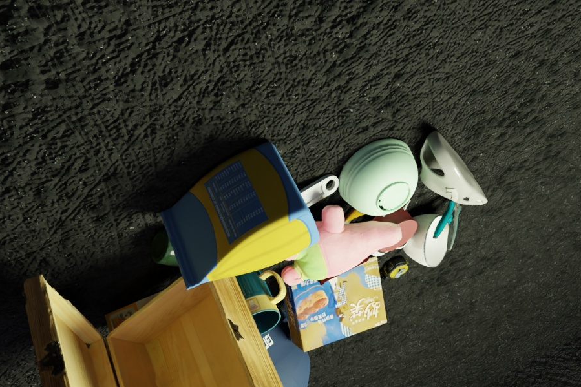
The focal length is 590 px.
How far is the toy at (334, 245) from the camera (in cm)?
107.9
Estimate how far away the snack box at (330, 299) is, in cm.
125.8
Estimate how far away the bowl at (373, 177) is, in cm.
105.2
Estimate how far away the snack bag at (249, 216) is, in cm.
88.5
